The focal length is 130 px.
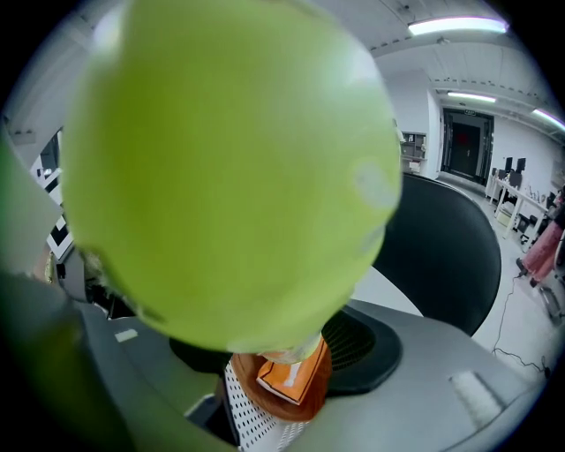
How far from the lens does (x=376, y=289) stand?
8.06 inches

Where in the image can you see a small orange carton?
[287, 375]
